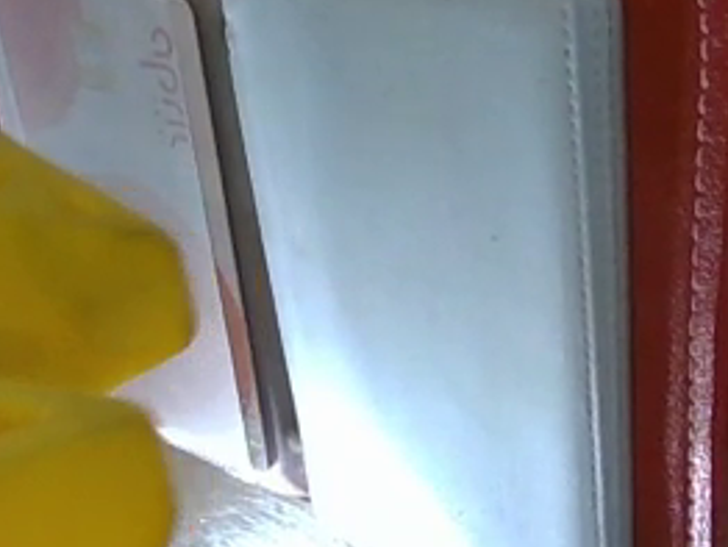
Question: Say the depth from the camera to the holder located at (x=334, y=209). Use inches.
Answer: Roughly 6.1 in from the viewpoint.

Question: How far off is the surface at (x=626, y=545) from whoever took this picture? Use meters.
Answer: Roughly 0.142 m from the viewpoint.

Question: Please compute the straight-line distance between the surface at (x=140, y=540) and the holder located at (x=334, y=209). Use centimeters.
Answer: I get 6.6 cm.

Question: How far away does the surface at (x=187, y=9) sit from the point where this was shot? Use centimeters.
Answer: Roughly 16.0 cm from the viewpoint.

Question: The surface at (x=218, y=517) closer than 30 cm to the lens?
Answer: yes

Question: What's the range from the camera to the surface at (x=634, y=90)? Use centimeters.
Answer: 11.7 cm, roughly.

